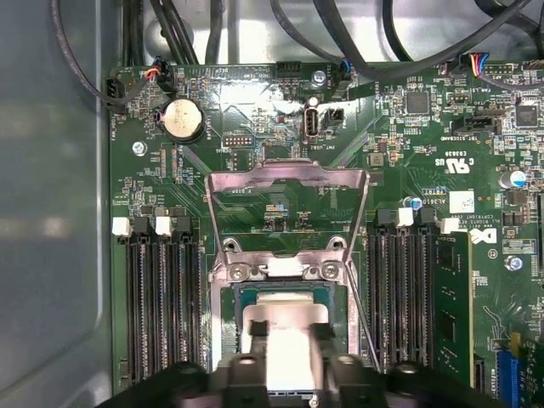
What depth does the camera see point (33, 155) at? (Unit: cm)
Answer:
About 12.6cm
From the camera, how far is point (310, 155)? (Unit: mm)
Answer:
About 179mm
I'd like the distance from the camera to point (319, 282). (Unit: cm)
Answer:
About 17.4cm
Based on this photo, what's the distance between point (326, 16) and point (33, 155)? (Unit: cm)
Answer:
About 12.4cm
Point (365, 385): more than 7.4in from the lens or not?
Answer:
No
